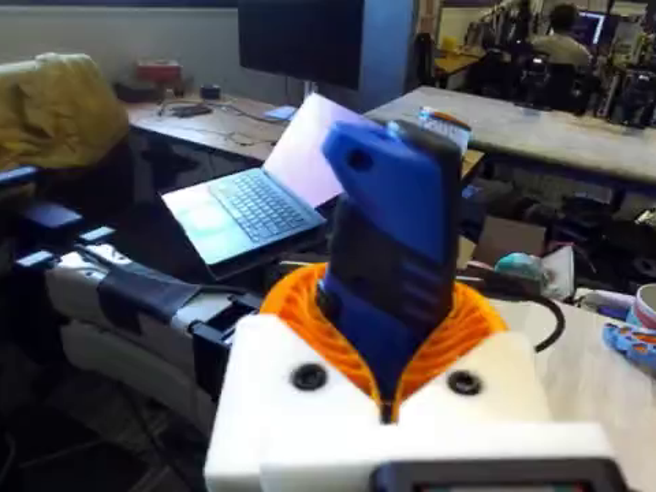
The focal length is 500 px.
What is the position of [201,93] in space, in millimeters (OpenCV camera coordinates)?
(-504, -614, 2058)

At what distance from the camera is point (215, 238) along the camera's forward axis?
909 millimetres

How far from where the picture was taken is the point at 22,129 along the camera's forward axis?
1.484 metres

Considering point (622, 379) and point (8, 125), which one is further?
point (8, 125)

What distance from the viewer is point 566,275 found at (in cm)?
94.2

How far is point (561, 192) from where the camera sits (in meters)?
2.807

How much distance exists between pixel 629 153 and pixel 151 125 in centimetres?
182.1

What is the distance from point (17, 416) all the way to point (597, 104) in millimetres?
3756

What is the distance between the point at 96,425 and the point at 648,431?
5.317ft

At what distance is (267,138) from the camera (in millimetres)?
1712

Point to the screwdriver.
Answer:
(390, 260)

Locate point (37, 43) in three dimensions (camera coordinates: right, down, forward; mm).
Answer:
(-942, -664, 1718)

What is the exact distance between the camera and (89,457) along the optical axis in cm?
159.0

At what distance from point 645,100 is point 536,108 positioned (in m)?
0.494

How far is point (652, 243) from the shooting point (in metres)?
2.116

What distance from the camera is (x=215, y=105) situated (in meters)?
1.994

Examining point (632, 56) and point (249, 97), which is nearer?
point (249, 97)

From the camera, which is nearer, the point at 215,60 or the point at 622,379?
the point at 622,379
